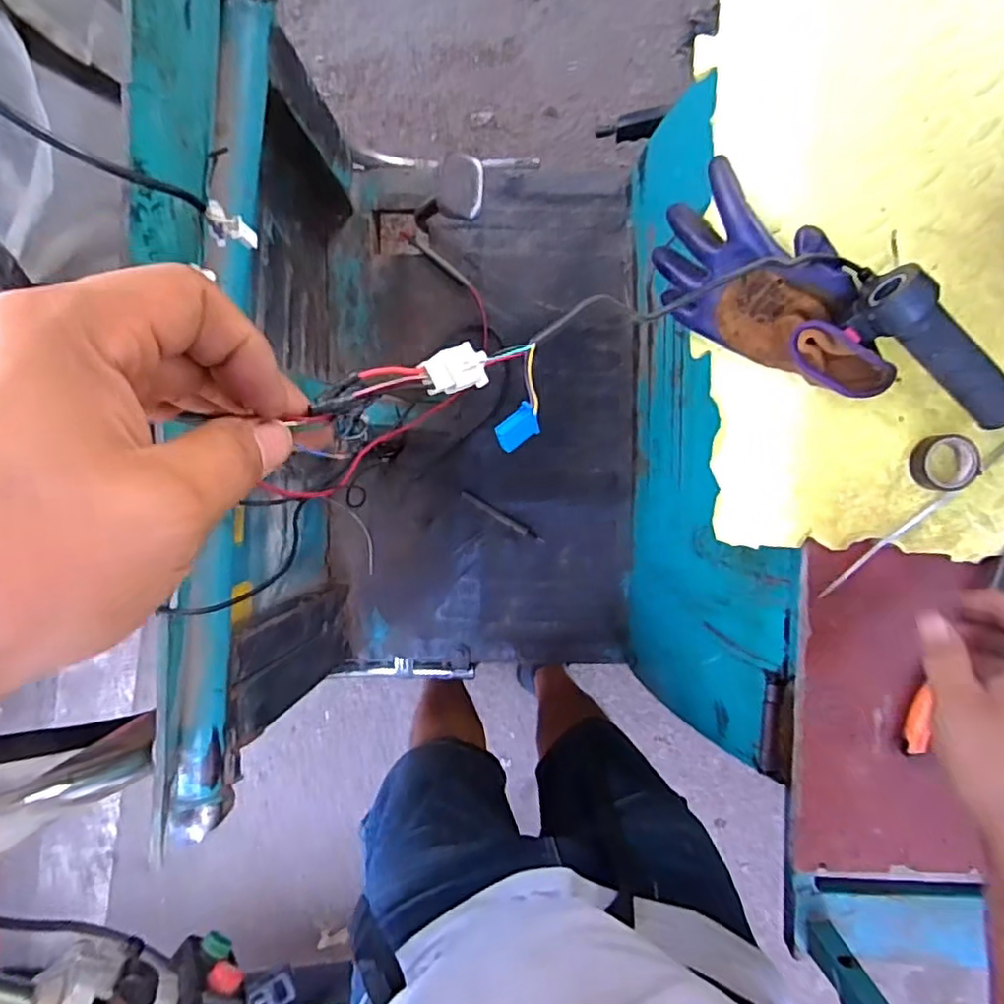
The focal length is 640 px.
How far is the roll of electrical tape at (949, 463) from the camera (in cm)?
50.4
